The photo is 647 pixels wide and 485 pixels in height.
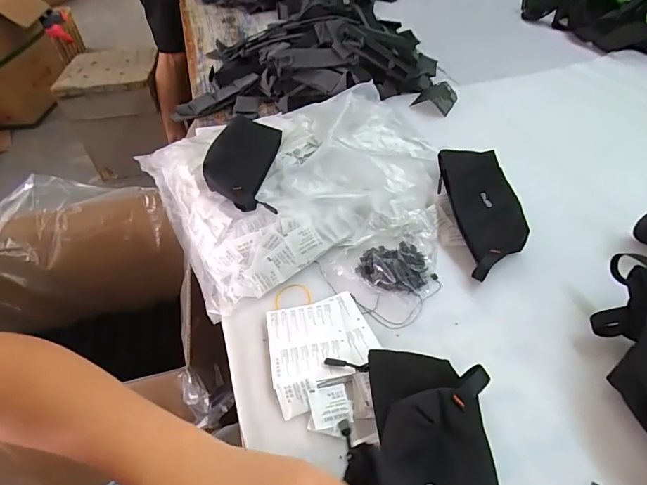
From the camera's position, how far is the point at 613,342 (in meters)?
0.452

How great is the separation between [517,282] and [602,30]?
3.456 feet

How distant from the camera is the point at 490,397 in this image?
1.389ft

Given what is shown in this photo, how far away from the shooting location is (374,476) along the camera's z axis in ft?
0.813

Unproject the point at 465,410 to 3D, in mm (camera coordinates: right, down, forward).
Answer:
(131, 155, 366)

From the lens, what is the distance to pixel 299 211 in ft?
1.768

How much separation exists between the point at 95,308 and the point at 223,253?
80.8cm

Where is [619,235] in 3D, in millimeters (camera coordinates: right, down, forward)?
(439, -11, 586)

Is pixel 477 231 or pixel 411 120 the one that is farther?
pixel 411 120

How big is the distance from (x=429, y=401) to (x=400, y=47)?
0.827m

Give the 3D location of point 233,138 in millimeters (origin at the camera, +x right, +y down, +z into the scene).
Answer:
(-142, -164, 625)

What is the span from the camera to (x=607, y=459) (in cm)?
37.7

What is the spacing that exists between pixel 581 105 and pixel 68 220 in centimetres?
119.0

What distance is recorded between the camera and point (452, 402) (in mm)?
370

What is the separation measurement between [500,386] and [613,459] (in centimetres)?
11.1

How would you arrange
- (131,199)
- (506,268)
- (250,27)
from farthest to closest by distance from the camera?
(250,27), (131,199), (506,268)

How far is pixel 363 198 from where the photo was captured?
0.557m

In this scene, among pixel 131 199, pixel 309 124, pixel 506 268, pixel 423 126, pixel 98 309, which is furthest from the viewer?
pixel 98 309

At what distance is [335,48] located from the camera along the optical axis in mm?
921

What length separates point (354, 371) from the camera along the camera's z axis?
42.9 cm

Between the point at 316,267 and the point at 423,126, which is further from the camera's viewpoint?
the point at 423,126

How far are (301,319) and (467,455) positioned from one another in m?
0.225
